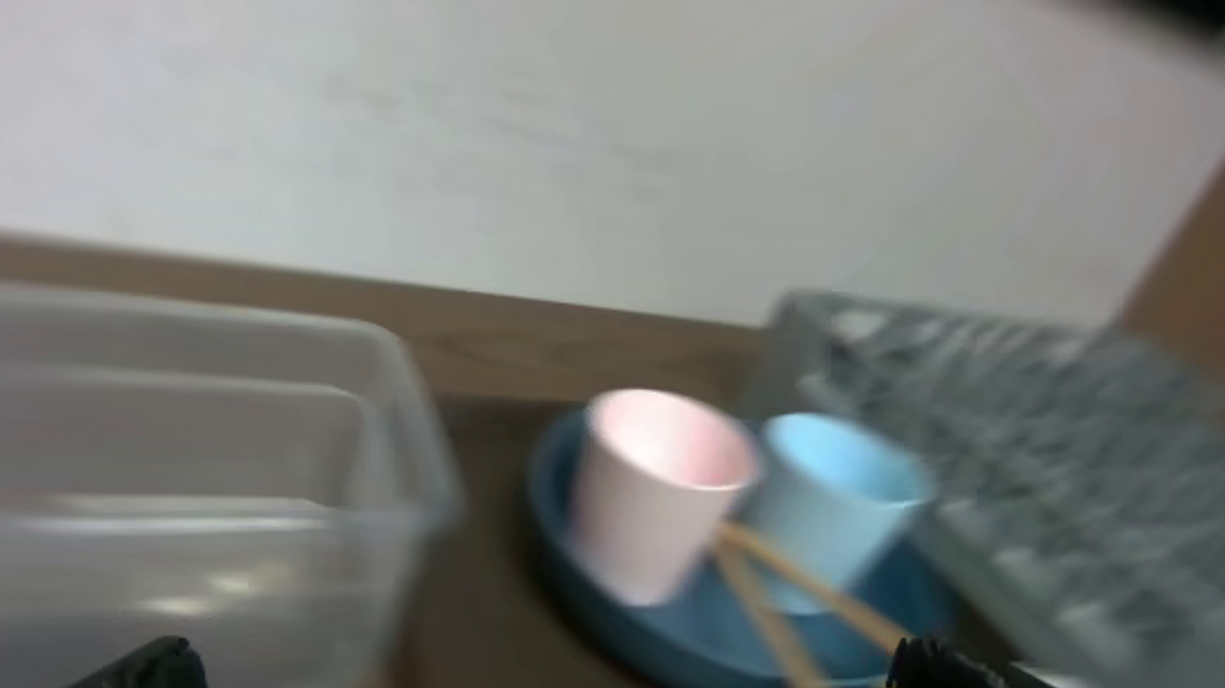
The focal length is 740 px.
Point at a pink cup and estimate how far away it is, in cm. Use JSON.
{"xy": [668, 516], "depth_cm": 30.6}
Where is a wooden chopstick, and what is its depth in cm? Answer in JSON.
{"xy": [861, 616], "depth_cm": 31.4}
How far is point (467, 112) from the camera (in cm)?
55.5
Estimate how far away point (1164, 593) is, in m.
0.318
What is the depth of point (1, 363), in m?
0.278
